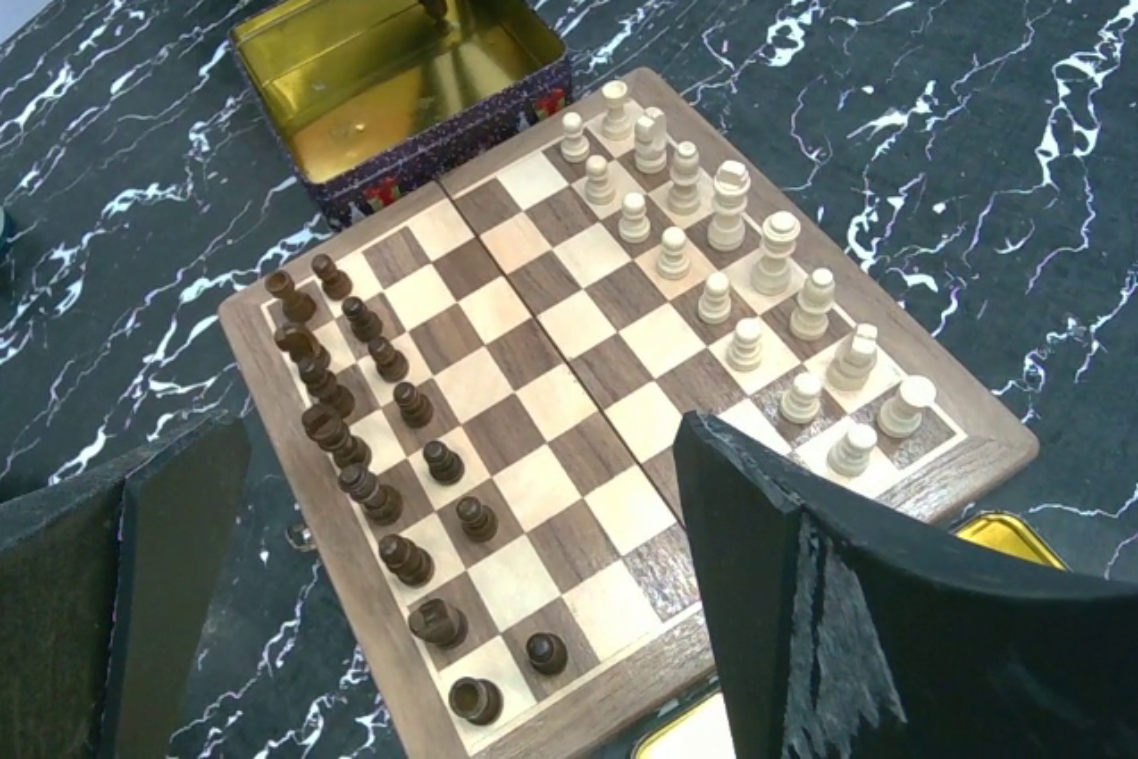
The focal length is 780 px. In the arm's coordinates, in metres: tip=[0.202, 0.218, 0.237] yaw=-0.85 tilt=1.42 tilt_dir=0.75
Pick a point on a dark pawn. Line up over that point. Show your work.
Dark pawn: at (543, 647)
Where the gripper would land: (577, 626)
Gap right in the picture ≈ -0.011 m
Gap up in the picture ≈ -0.012 m
Picture right, in the arm's axes = (cos(yaw), sin(yaw)) = (cos(-0.85), sin(-0.85)) = (0.660, -0.751)
Picture up, in the arm's axes = (-sin(yaw), cos(yaw)) = (0.751, 0.660)
Move = gap right * picture right + gap up * picture up = -0.011 * (0.660, -0.751) + (-0.012) * (0.751, 0.660) = (-0.016, 0.000) m
Goal = tip + move = (0.202, 0.218) + (-0.016, 0.000) = (0.186, 0.218) m
Length of the move = sqrt((-0.016)^2 + 0.000^2) = 0.016 m
Lined up to begin with (within 0.02 m)? 0.016 < 0.02, so yes
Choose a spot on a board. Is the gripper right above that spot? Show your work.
Board: at (619, 316)
Where the gripper would land: (577, 626)
Gap right in the picture ≈ 0.030 m
Gap up in the picture ≈ 0.142 m
Picture right, in the arm's axes = (cos(yaw), sin(yaw)) = (cos(-0.85), sin(-0.85)) = (0.660, -0.751)
Picture up, in the arm's axes = (-sin(yaw), cos(yaw)) = (0.751, 0.660)
Move = gap right * picture right + gap up * picture up = 0.030 * (0.660, -0.751) + 0.142 * (0.751, 0.660) = (0.126, 0.071) m
Goal = tip + move = (0.202, 0.218) + (0.126, 0.071) = (0.328, 0.289) m
Length of the move = sqrt(0.126^2 + 0.071^2) = 0.145 m
Lined up (within 0.02 m)? 0.145 >= 0.02, so no
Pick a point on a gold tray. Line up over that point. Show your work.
Gold tray: at (365, 70)
Where the gripper would land: (577, 626)
Gap right in the picture ≈ -0.122 m
Gap up in the picture ≈ 0.368 m
Picture right, in the arm's axes = (cos(yaw), sin(yaw)) = (cos(-0.85), sin(-0.85)) = (0.660, -0.751)
Picture up, in the arm's axes = (-sin(yaw), cos(yaw)) = (0.751, 0.660)
Move = gap right * picture right + gap up * picture up = -0.122 * (0.660, -0.751) + 0.368 * (0.751, 0.660) = (0.196, 0.335) m
Goal = tip + move = (0.202, 0.218) + (0.196, 0.335) = (0.398, 0.553) m
Length of the move = sqrt(0.196^2 + 0.335^2) = 0.388 m
Lined up to begin with (within 0.02 m)? 0.388 >= 0.02, so no
